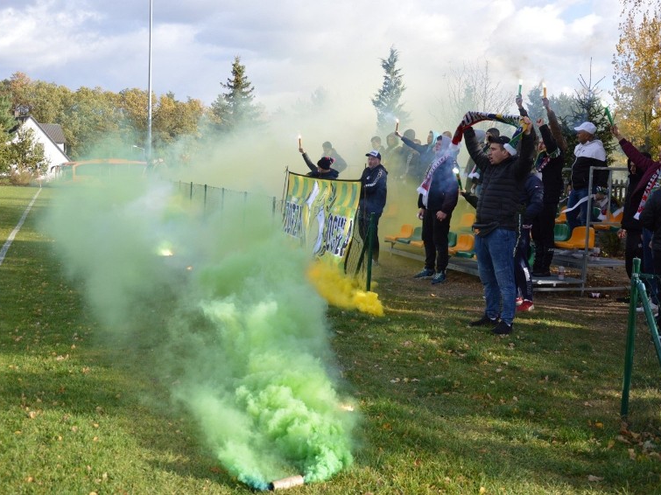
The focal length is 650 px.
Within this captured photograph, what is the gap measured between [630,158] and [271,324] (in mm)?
5227

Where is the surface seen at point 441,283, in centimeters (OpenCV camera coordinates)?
(182, 59, 1066)

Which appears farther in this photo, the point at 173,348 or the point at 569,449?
the point at 173,348

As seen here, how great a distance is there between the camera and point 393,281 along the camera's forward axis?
35.3 feet

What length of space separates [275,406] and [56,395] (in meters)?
1.87

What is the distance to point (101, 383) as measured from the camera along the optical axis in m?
5.23

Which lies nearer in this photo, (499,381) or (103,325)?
(499,381)

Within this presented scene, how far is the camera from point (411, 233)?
13403 mm

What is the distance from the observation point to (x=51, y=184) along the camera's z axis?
43.4 metres

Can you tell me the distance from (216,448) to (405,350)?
114 inches

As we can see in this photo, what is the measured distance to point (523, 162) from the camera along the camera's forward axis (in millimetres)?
6842

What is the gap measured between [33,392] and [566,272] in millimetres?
9592

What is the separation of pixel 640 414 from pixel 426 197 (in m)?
5.92

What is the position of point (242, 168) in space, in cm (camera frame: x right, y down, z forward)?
(-310, -278, 2272)

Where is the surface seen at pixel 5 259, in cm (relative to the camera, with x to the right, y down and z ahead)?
(-607, 22, 1202)

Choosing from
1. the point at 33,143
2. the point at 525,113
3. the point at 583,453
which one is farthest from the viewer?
the point at 33,143

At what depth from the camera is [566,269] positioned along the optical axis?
11.5 m

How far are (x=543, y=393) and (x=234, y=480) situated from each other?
2917 mm

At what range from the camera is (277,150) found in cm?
2283

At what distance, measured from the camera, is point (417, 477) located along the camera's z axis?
12.6ft

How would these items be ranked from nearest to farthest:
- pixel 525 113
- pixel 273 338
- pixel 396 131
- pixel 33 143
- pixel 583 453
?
pixel 583 453, pixel 273 338, pixel 525 113, pixel 396 131, pixel 33 143

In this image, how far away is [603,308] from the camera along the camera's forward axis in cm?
919
